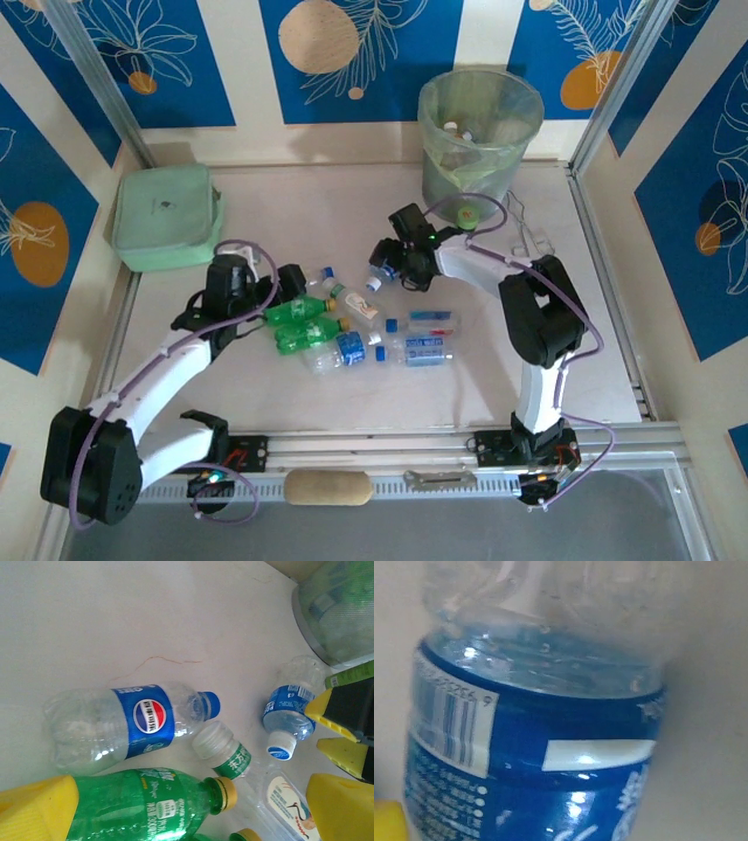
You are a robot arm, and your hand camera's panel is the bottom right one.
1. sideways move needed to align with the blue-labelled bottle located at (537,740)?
left: 0.4 inches
